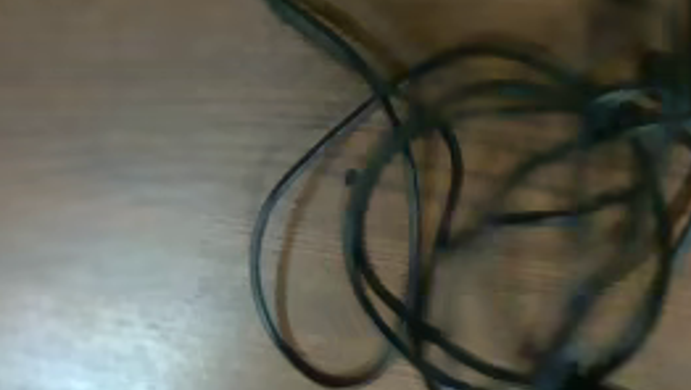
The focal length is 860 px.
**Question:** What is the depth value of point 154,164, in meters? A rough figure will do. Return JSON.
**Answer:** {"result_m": 0.34}

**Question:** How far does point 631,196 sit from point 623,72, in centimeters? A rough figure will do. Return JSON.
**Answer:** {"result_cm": 4}

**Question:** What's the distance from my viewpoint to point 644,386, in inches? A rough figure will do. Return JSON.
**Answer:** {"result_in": 11}

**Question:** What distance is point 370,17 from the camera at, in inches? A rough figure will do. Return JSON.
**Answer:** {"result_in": 11}

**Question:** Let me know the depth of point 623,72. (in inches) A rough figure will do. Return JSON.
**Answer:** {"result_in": 10}

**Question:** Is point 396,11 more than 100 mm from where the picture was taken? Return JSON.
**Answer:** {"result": true}

